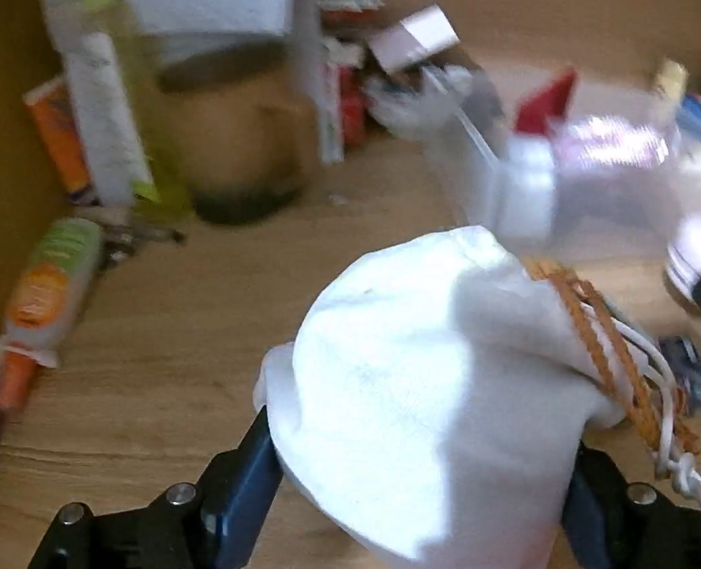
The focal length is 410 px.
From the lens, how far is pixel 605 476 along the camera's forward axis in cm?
7.1

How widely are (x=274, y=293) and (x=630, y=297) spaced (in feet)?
0.705

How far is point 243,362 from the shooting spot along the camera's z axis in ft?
0.668

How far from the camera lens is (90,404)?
190 mm

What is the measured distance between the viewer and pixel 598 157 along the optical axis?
17.6cm

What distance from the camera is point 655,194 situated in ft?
0.612

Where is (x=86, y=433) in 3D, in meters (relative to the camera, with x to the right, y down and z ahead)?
(-0.145, 0.075, 0.177)

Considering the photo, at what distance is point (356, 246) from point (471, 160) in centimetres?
9.2

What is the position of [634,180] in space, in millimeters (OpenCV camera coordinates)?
(150, -59, 179)

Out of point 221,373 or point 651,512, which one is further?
point 221,373

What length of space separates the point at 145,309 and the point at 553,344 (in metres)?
0.233

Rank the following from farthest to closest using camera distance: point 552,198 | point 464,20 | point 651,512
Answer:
point 464,20
point 552,198
point 651,512

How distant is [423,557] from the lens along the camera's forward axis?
80mm

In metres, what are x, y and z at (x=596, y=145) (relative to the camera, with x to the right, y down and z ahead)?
(0.123, -0.074, 0.176)

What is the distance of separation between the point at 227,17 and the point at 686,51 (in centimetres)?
53.0

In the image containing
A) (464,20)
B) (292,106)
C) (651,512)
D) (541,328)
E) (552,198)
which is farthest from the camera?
(464,20)

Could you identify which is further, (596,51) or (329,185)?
(596,51)

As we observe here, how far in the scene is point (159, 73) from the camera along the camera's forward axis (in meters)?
0.227

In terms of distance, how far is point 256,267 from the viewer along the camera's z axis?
25.4cm

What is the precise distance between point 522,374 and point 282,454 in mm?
59

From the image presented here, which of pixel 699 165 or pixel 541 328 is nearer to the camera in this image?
pixel 541 328

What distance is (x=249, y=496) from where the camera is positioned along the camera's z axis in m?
0.080

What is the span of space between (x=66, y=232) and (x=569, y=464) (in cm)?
32.4
